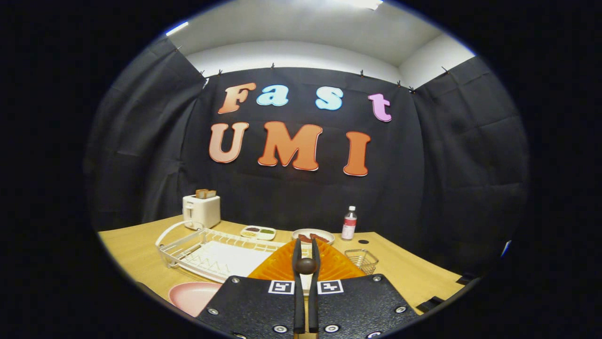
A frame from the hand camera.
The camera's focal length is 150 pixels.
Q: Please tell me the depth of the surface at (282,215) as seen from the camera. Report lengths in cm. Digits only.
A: 82.0
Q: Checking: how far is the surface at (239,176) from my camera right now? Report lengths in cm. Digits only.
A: 84.1
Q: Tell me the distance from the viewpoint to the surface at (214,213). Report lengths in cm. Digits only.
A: 61.5
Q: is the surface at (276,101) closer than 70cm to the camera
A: Nope
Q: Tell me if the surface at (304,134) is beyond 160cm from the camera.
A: Nope
